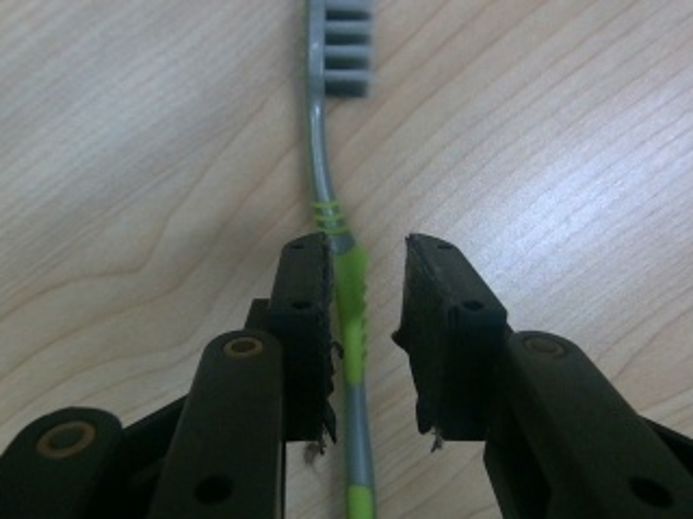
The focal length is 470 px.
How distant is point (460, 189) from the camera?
0.433 ft

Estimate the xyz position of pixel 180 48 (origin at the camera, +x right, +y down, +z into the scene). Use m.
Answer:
(-0.044, -0.056, 0.122)

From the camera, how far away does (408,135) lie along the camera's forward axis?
0.129 meters

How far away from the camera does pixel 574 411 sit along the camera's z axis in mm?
59

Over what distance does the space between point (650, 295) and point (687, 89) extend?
0.187ft

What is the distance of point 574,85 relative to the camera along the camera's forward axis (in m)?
0.128

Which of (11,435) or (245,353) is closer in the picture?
(245,353)

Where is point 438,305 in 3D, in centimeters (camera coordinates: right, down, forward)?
(1.5, 0.8, 8.1)

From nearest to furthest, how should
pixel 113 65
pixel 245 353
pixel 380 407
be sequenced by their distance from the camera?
pixel 245 353
pixel 113 65
pixel 380 407

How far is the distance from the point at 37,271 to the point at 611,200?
6.48 inches

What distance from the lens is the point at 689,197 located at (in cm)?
13.5

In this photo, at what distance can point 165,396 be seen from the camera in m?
0.140

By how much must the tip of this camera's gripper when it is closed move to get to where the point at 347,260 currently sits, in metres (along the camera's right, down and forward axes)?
(-0.004, -0.007, 0.008)

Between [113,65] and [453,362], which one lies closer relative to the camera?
[453,362]

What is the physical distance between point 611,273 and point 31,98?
0.169 meters

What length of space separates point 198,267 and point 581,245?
0.359 ft

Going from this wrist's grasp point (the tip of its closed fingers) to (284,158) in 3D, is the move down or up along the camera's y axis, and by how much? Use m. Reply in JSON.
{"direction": "up", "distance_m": 0.035}

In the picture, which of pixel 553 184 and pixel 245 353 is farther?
pixel 553 184

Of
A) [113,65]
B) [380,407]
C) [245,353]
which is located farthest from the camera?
[380,407]

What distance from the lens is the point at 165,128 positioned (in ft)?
0.413

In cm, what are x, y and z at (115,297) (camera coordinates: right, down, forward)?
(-6.7, 1.1, 13.4)

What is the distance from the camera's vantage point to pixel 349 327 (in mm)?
118

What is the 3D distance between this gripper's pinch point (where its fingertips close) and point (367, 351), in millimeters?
31

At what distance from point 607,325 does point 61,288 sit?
0.525 feet

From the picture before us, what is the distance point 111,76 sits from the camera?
0.403ft

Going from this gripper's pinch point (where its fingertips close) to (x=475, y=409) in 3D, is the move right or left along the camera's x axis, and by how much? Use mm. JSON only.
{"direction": "right", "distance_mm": 18}

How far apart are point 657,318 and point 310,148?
0.112m
